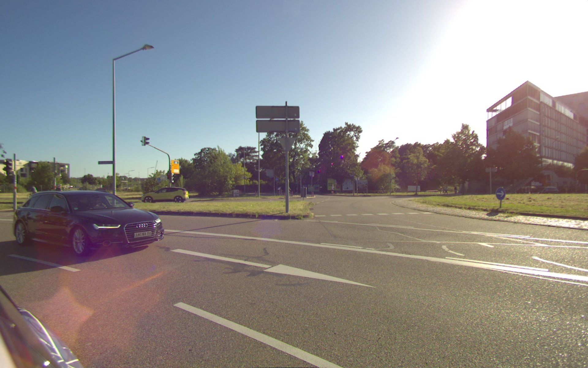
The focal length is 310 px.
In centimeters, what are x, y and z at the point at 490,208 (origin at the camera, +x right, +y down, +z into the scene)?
(929, 114, 1416)

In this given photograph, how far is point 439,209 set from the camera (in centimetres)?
1537

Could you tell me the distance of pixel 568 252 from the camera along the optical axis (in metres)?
6.12

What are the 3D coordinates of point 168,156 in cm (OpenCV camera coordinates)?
(-1375, -294, 3476)

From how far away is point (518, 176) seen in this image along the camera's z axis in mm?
55647

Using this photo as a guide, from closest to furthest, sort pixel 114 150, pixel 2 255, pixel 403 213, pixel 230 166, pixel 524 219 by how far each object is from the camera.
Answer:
pixel 2 255, pixel 524 219, pixel 403 213, pixel 114 150, pixel 230 166

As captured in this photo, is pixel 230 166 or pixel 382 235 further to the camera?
pixel 230 166

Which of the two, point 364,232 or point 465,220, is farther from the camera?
point 465,220

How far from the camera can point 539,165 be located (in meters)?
55.6

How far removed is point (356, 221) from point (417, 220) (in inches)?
90.1

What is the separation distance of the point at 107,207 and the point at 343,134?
6329cm

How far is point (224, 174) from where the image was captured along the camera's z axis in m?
46.9

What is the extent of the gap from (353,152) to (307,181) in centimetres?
1239

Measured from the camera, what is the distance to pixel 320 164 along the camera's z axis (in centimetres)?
6921

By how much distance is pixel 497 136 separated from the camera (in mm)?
59117

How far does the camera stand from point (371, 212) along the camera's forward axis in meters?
15.3

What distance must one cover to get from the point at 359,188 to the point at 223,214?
62221mm

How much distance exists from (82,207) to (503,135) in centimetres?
6937

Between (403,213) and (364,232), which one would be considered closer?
(364,232)

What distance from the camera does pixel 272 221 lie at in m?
12.4

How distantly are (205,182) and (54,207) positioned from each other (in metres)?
35.9

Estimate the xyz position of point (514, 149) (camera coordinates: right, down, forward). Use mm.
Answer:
(40993, -5906, 55667)

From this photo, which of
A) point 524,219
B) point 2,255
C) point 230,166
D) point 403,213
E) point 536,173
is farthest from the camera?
point 536,173
